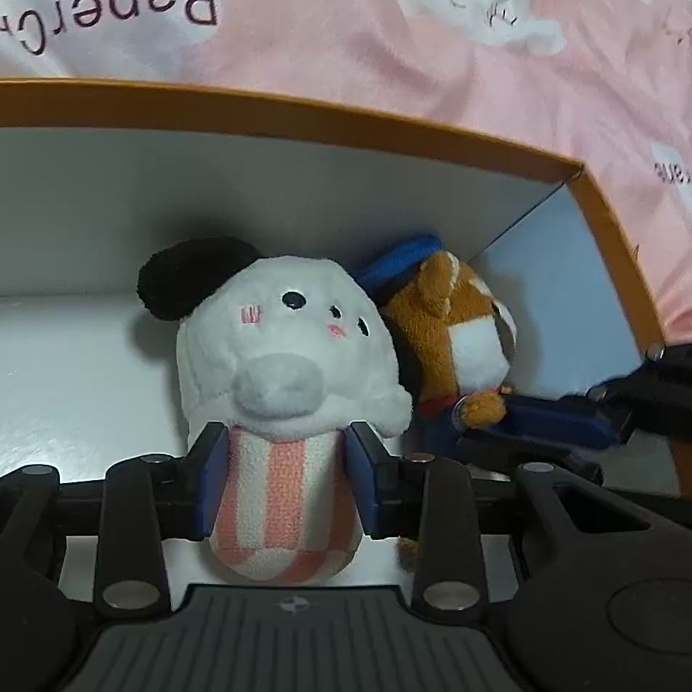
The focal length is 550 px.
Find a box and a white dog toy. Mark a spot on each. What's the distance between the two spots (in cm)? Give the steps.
Box: at (175, 107), depth ≈ 13.1 cm
White dog toy: at (284, 403), depth ≈ 14.5 cm
Offset in the image plane ≈ 8.1 cm
Depth offset = 14.5 - 13.1 = 1.4 cm
Total distance = sqrt(offset in the image plane^2 + depth offset^2) = sqrt(8.1^2 + 1.4^2) = 8.2 cm
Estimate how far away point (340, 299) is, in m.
0.18
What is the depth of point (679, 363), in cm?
14.9
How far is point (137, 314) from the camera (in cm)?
21.4
